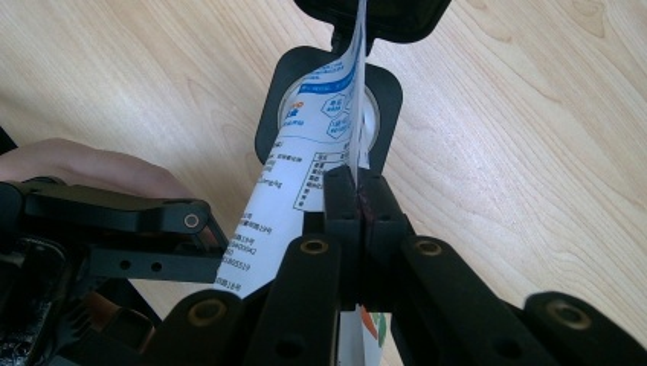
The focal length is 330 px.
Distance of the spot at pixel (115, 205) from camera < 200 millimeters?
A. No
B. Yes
B. Yes
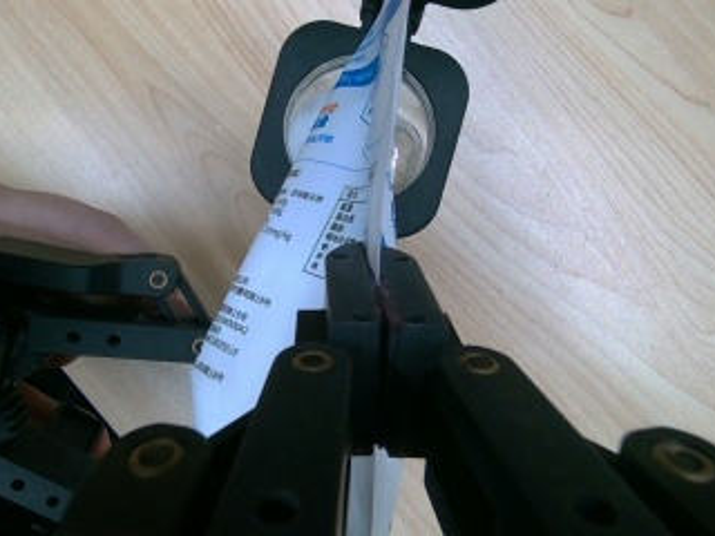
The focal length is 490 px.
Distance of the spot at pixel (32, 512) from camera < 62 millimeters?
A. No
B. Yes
A. No
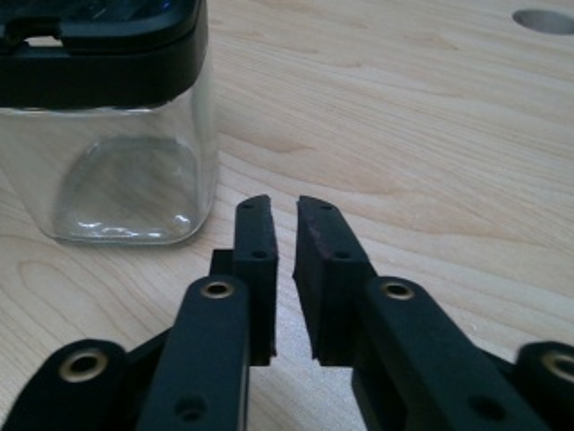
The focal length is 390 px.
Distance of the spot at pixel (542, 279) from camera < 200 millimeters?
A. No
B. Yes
B. Yes
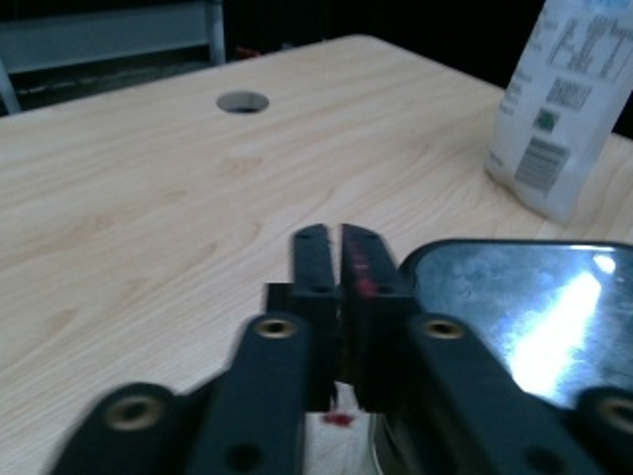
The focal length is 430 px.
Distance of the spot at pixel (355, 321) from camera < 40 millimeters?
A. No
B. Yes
A. No
